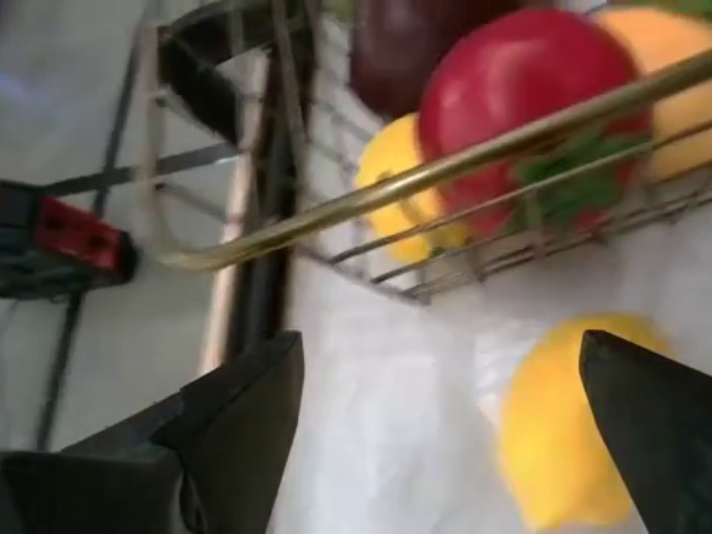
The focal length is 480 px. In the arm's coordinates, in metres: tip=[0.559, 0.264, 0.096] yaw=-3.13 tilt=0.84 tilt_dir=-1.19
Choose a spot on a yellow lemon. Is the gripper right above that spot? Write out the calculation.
Yellow lemon: at (570, 423)
Where the gripper would land: (508, 407)
Gap right in the image ≈ 0.024 m
Gap up in the image ≈ -0.011 m
Image right, in the arm's axes = (cos(yaw), sin(yaw)) = (cos(-3.13), sin(-3.13)) = (-1.000, -0.012)
Image up, in the arm's axes = (-sin(yaw), cos(yaw)) = (0.012, -1.000)
Move = gap right × image right + gap up × image up = 0.024 × (-1.000, -0.012) + (-0.011) × (0.012, -1.000) = (-0.024, 0.011) m
Goal = tip + move = (0.559, 0.264) + (-0.024, 0.011) = (0.535, 0.275) m
Distance to move = √((-0.024)² + 0.011²) = 0.026 m
Lined up (within 0.02 m)? 0.026 ≥ 0.02, so no
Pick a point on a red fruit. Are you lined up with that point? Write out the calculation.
Red fruit: at (527, 89)
Where the gripper would land: (508, 407)
Gap right in the image ≈ 0.027 m
Gap up in the image ≈ 0.062 m
Image right, in the arm's axes = (cos(yaw), sin(yaw)) = (cos(-3.13), sin(-3.13)) = (-1.000, -0.012)
Image up, in the arm's axes = (-sin(yaw), cos(yaw)) = (0.012, -1.000)
Move = gap right × image right + gap up × image up = 0.027 × (-1.000, -0.012) + 0.062 × (0.012, -1.000) = (-0.026, -0.062) m
Goal = tip + move = (0.559, 0.264) + (-0.026, -0.062) = (0.533, 0.202) m
Distance to move = √((-0.026)² + (-0.062)²) = 0.067 m
Lined up (within 0.02 m)? 0.067 ≥ 0.02, so no
